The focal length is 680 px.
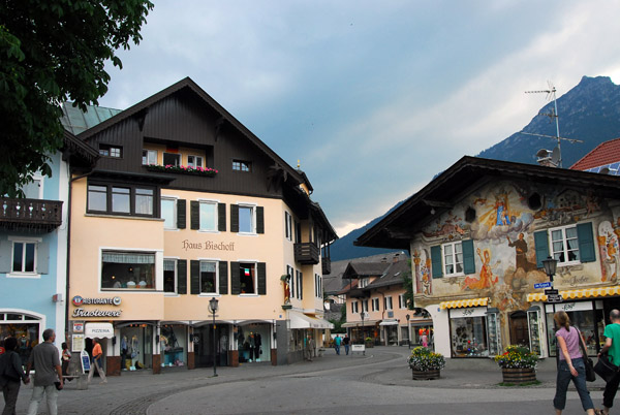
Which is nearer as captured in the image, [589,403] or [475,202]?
[589,403]

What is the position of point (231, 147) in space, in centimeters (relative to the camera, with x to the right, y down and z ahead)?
(-431, -334, 3766)

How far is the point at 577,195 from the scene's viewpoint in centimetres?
2317

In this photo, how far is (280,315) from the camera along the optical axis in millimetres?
37906

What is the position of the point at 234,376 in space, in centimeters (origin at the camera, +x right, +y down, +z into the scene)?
(-327, 727, 2931)

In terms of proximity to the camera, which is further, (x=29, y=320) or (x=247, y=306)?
(x=247, y=306)

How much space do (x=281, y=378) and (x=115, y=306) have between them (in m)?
9.13

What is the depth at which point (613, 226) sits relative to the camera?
22.0 m

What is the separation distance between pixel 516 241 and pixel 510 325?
3165 millimetres

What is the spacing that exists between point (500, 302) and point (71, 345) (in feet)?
59.0

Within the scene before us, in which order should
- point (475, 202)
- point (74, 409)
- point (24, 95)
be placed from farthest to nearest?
point (475, 202)
point (74, 409)
point (24, 95)

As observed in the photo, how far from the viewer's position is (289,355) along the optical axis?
125 ft

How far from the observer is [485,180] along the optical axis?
26.5 m

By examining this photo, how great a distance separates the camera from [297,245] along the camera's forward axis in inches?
1677

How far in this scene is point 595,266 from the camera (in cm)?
2248

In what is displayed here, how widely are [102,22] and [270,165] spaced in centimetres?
2679

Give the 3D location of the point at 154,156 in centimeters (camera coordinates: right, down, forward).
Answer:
(-821, -270, 3597)

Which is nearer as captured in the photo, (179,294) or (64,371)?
(64,371)

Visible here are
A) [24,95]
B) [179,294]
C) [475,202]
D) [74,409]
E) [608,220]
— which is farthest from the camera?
[179,294]

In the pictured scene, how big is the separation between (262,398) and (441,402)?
15.5 ft

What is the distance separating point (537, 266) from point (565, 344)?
13743mm

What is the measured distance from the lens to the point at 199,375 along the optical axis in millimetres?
30531

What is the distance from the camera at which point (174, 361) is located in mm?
34844
